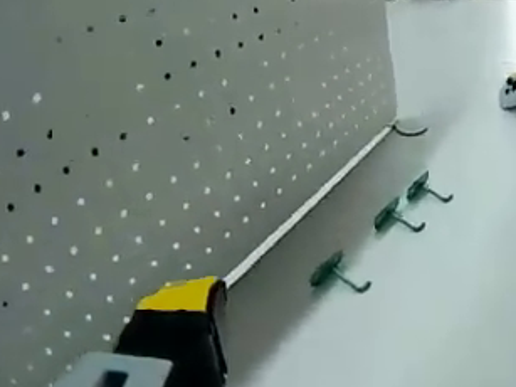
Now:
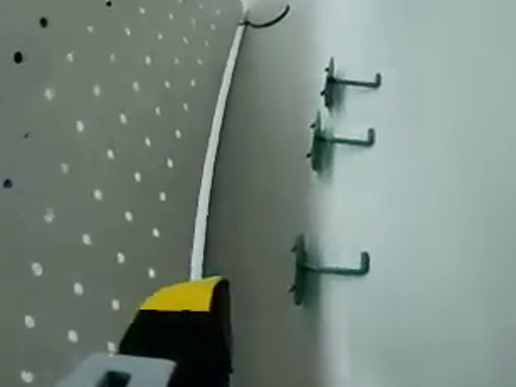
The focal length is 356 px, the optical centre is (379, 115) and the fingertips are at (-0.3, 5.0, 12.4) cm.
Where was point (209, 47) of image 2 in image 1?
[354, 131]
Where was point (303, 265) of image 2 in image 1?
[332, 268]
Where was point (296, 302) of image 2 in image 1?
[312, 284]
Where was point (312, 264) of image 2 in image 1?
[337, 270]
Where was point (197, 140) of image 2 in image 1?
[305, 189]
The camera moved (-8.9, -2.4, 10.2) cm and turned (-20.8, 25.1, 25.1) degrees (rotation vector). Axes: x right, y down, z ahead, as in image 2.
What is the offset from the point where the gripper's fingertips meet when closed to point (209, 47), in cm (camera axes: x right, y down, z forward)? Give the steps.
In image 1: (354, 131)
Lens distortion: too large to triangulate
Depth ≈ 29.8 cm
Right of the camera ≈ -15.8 cm
Down from the camera ≈ -6.2 cm
Offset = (right, down, depth) − fingertips = (-15.8, -6.2, 29.8) − (-0.3, 5.0, 12.4) = (-15.5, -11.2, 17.4) cm
Between the fingers? no
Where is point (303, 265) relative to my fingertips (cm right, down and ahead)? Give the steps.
In image 1: (332, 268)
Lens distortion: too large to triangulate
Depth ≈ 19.8 cm
Right of the camera ≈ -4.6 cm
Down from the camera ≈ 9.0 cm
Offset = (right, down, depth) − fingertips = (-4.6, 9.0, 19.8) − (-0.3, 5.0, 12.4) = (-4.3, 4.0, 7.4) cm
Between the fingers? no
